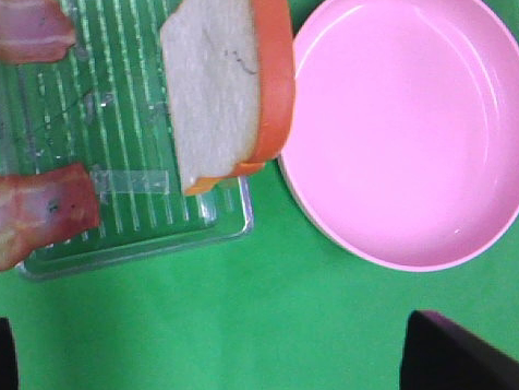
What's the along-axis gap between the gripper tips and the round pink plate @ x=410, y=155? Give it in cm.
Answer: 28.6 cm
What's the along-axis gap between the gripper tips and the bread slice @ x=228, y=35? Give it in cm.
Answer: 16.9 cm
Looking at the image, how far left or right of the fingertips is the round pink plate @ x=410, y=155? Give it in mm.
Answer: 154 mm right
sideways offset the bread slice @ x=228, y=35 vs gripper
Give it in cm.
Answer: 1.2 cm right
